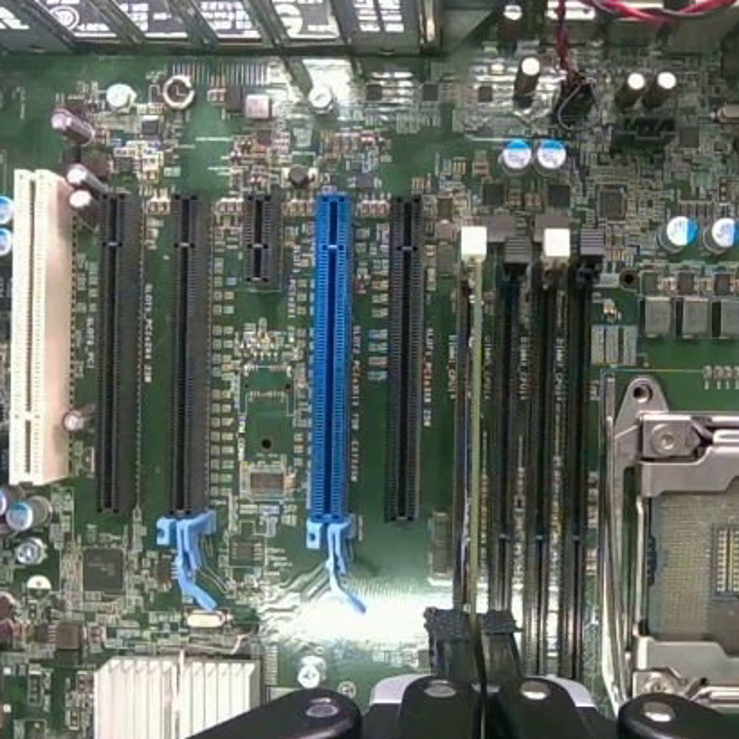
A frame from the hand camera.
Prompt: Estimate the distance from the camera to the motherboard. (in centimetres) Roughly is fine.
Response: 20

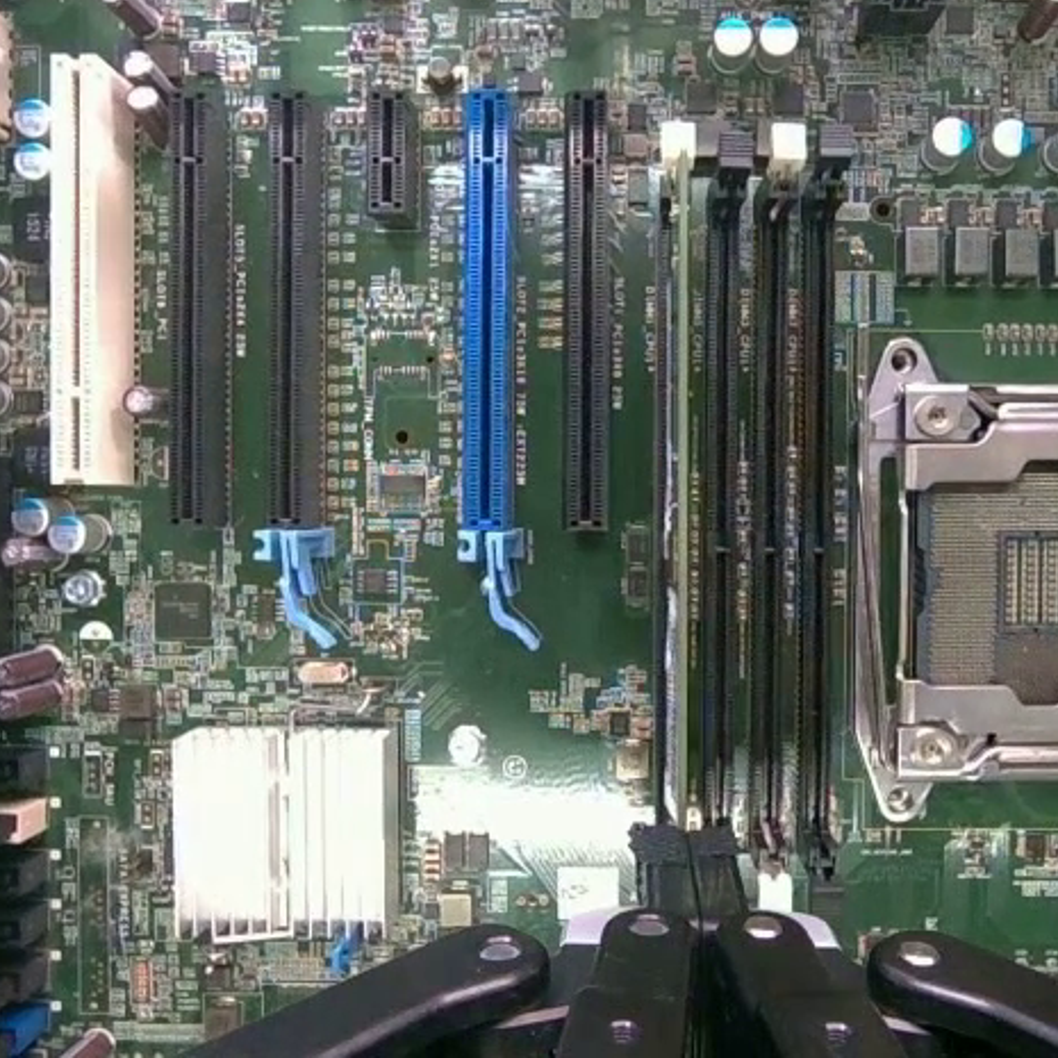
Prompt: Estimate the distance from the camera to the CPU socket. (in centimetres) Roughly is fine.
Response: 19

